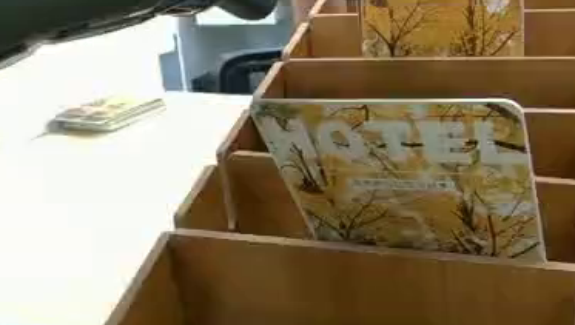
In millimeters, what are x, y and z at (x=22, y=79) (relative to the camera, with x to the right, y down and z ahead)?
(-212, -67, 559)

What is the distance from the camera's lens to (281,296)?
0.518 ft

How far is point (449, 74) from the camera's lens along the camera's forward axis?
193 mm

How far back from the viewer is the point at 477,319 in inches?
5.44

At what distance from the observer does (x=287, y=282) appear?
15.6cm

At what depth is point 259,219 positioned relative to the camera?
0.624 feet

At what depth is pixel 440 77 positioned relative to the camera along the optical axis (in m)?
0.19

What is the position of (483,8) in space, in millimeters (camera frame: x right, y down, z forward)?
(60, -47, 198)

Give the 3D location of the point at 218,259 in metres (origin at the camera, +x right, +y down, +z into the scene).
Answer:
(-0.016, 0.023, 0.162)

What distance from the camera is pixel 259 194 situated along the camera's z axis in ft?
0.61

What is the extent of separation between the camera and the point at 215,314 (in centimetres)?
16.9

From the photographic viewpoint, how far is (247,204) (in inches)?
7.48
